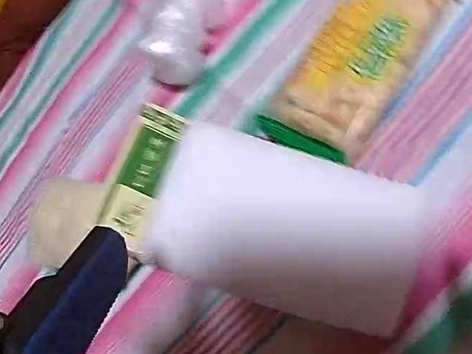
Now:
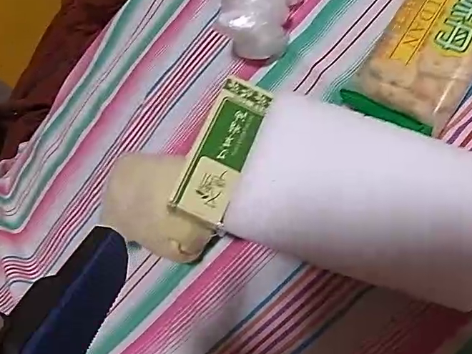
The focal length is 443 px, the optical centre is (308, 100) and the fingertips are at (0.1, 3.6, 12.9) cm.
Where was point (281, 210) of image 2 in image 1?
[198, 238]
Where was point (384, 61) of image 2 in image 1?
[299, 87]
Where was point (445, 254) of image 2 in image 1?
[363, 281]
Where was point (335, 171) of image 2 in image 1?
[247, 201]
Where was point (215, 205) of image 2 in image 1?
[134, 233]
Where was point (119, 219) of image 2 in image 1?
[46, 248]
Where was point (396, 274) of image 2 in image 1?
[314, 302]
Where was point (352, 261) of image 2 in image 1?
[270, 289]
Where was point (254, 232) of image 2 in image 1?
[172, 260]
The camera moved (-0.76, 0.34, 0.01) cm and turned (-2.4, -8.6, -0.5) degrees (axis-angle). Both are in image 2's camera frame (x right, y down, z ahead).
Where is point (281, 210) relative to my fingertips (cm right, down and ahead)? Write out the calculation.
Same point in image 1: (198, 238)
Lens distortion: too large to triangulate
Depth ≈ 15.2 cm
Right of the camera = (x − centre x) × depth ÷ focal length = (281 − 308) × 15.2 ÷ 443 = -0.9 cm
Down from the camera = (y − centre y) × depth ÷ focal length = (210 − 100) × 15.2 ÷ 443 = 3.8 cm
From the fingertips = (right, down, depth) − fingertips = (-0.9, 3.8, 15.2) − (0.1, 3.6, 12.9) = (-1.0, 0.2, 2.3) cm
Between the fingers? no
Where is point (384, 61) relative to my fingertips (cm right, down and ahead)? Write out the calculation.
Same point in image 1: (299, 87)
Lens distortion: small
With the camera's turn undone = (299, 87) rotated by (2.4, 8.6, 0.5) degrees = (366, 68)
Disparity in x = 366 − 384 = -18 px
Pixels from centre = 366 − 308 = 58 px
Depth = (focal length × move right − pixels from centre × move ahead) ÷ disparity = (443 × (-0.76) − 58 × 0.01) ÷ (-18) = (-336.68 − 0.58) ÷ (-18) = -337.26 ÷ (-18) = 18.7 cm
Right of the camera = (x − centre x) × depth ÷ focal length = (384 − 308) × 18.7 ÷ 443 = 3.2 cm
Down from the camera = (y − centre y) × depth ÷ focal length = (61 − 100) × 18.7 ÷ 443 = -1.6 cm
From the fingertips = (right, down, depth) − fingertips = (3.2, -1.6, 18.7) − (0.1, 3.6, 12.9) = (3.1, -5.2, 5.8) cm
Between the fingers? no
